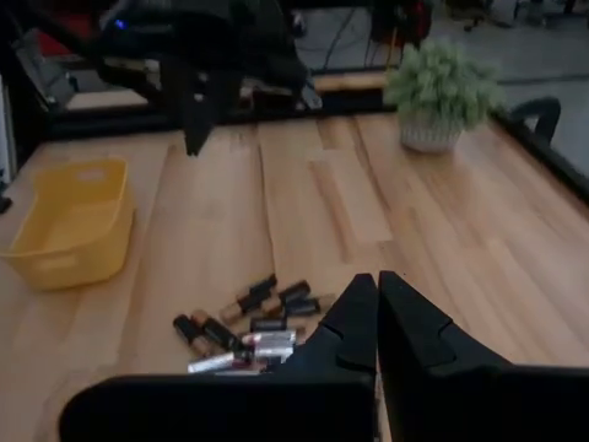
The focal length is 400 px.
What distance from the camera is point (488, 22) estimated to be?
3.853 meters

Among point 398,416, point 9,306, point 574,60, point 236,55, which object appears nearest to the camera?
point 398,416

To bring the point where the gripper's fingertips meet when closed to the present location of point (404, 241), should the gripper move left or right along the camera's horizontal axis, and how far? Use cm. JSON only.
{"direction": "right", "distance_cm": 10.1}

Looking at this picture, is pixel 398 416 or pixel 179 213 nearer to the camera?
pixel 398 416

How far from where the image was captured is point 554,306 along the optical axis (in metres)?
0.354

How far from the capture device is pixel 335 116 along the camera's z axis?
0.669 meters

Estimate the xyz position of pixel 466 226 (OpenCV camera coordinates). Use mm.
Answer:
(198, 6, 444)

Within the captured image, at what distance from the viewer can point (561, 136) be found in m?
2.172

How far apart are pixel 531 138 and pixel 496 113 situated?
0.300 feet

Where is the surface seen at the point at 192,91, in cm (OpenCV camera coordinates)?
(-9.0, -11.4, 36.3)

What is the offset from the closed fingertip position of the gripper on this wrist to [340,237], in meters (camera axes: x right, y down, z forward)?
(0.031, -0.001, 0.334)

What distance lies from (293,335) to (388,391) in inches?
10.35

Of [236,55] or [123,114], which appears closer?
[236,55]

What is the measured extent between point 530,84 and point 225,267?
10.312 feet

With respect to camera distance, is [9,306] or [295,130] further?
[295,130]

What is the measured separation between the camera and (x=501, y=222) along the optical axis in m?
0.447

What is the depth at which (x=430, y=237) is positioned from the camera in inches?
17.07

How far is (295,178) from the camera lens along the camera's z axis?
53.6 cm

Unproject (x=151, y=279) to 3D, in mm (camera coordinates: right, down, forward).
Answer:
(-142, 58, 412)

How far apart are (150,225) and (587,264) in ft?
1.572

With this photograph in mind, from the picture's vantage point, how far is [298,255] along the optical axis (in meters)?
0.425

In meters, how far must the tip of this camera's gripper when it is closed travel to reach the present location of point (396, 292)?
0.018

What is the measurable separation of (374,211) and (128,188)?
281 mm

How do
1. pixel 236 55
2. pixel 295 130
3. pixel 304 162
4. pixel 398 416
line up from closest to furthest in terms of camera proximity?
pixel 398 416
pixel 236 55
pixel 304 162
pixel 295 130

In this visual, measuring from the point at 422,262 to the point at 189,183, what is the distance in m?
0.313

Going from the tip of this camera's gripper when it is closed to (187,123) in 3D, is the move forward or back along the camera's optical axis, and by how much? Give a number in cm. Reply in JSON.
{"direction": "forward", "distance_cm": 24.9}

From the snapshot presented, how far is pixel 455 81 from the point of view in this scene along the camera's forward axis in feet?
1.586
